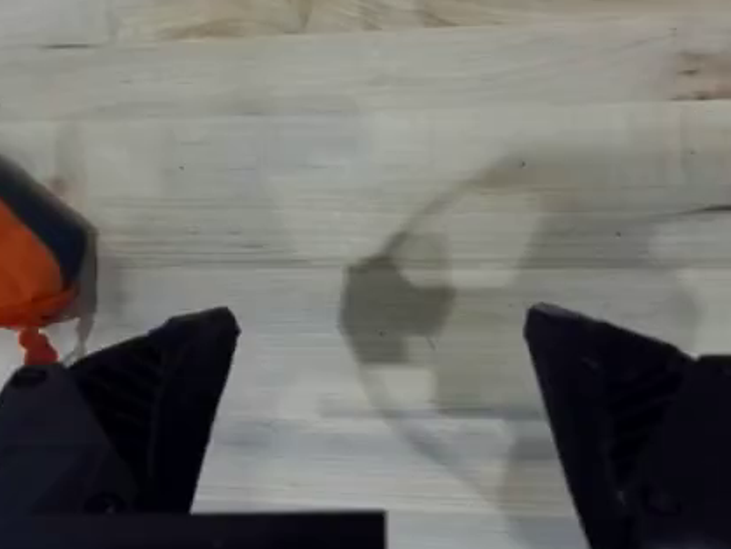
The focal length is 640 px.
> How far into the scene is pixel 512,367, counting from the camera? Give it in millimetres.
369 mm
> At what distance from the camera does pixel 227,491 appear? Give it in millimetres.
401 mm
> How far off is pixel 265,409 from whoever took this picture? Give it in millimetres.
392 mm
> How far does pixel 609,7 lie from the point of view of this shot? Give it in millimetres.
346 mm
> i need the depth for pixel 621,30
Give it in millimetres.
346 mm
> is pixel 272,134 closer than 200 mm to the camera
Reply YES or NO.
NO
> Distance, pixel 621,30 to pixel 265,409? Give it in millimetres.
297 mm
